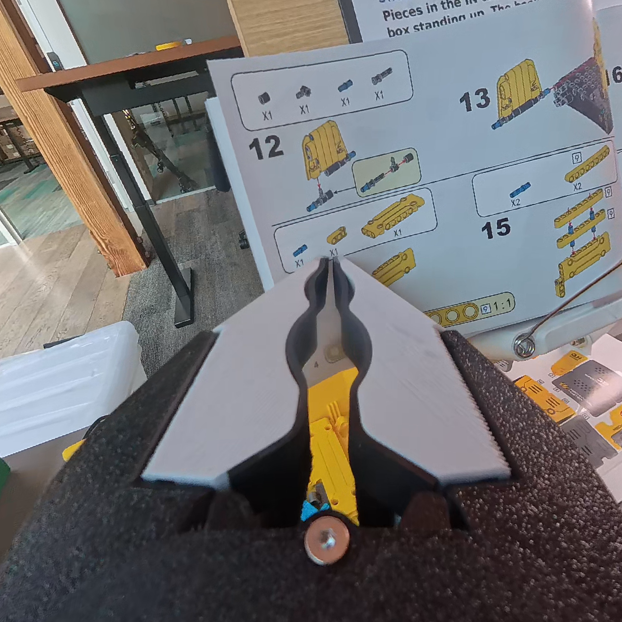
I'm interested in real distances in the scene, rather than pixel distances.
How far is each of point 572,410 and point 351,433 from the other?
30.7 cm

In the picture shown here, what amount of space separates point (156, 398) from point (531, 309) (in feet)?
0.521

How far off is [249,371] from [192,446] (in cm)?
2.1

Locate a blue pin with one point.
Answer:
(310,511)

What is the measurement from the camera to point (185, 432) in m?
0.074

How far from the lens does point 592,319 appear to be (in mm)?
169

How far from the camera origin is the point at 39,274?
270.6 centimetres

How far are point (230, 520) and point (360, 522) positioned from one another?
25.1 centimetres

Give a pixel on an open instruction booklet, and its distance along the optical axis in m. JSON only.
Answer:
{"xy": [423, 165], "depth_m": 0.151}

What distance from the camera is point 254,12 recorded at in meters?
0.150

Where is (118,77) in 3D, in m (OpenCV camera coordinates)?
(-0.601, -0.746, 1.227)

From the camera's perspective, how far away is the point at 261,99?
0.438 ft

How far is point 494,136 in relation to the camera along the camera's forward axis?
15.1 cm

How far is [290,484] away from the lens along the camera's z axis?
7.5cm

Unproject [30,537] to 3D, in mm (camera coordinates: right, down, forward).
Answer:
(-41, 33, 60)

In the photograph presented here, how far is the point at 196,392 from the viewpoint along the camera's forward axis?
0.082 meters
